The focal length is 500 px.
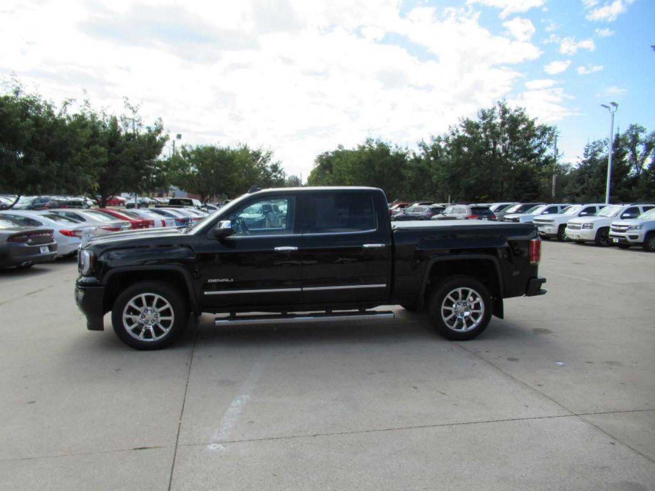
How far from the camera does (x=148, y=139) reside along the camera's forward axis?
1139 inches

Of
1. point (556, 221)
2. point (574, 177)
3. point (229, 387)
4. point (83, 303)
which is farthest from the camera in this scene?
point (574, 177)

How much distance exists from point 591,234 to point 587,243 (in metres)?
2.00

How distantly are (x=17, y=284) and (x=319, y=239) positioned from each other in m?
8.27

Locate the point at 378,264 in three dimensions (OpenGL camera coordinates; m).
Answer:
(0.62, -0.23, -6.12)

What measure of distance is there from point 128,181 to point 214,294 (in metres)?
24.5

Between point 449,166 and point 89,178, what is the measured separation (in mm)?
25818

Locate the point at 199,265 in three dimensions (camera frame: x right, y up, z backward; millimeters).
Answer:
(-1490, -235, -5867)

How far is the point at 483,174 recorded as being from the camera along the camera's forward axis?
36656 mm

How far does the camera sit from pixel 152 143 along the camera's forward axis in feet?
95.5

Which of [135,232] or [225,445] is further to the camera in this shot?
[135,232]

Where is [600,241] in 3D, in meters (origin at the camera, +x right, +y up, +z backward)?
(11.61, 0.16, -21.44)

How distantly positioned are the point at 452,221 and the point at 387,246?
137cm

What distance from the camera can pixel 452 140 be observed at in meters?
38.4

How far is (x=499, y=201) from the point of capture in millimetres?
38500

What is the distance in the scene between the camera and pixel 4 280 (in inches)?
457

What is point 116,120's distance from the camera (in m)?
28.5

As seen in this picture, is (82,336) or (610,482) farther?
(82,336)

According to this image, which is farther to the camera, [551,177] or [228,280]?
[551,177]

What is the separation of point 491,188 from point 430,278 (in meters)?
33.2

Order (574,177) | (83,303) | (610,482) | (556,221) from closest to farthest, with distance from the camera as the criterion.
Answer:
(610,482) < (83,303) < (556,221) < (574,177)

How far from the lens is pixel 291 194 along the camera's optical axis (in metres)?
6.20

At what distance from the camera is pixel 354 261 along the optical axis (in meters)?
6.06
